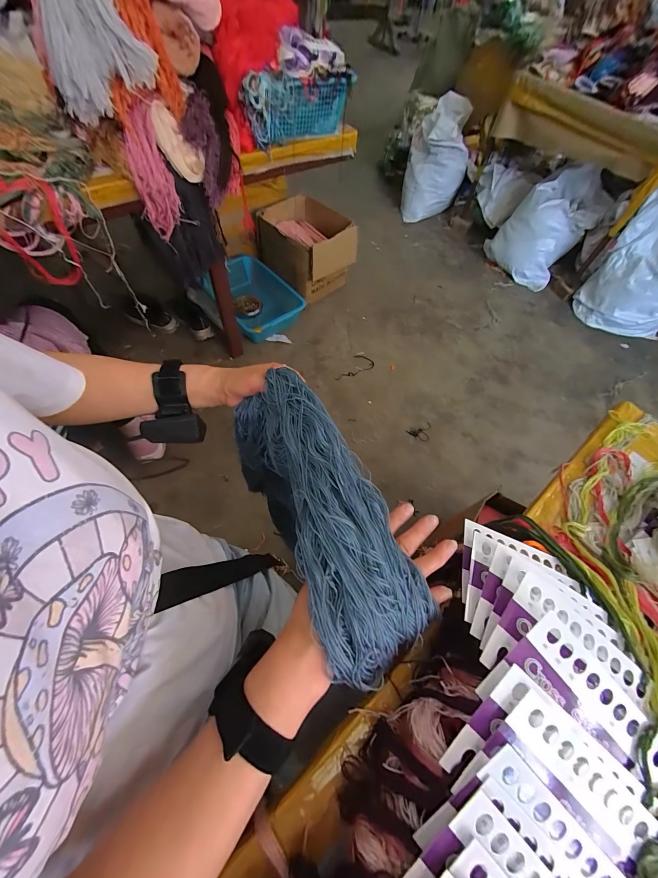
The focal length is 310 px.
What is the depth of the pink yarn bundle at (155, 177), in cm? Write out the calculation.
Edges: (134, 97), (168, 240)
Physical size ≈ 32.2 cm
Apparent size = √((168 − 134)² + (240 − 97)²) = 147 px
Depth = focal length × physical size / apparent size = 310 × 32.2 / 147 = 67.9 cm
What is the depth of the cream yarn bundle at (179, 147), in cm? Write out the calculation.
Edges: (150, 112), (203, 179)
Physical size ≈ 18.7 cm
Apparent size = √((203 − 150)² + (179 − 112)²) = 85 px
Depth = focal length × physical size / apparent size = 310 × 18.7 / 85 = 68.2 cm
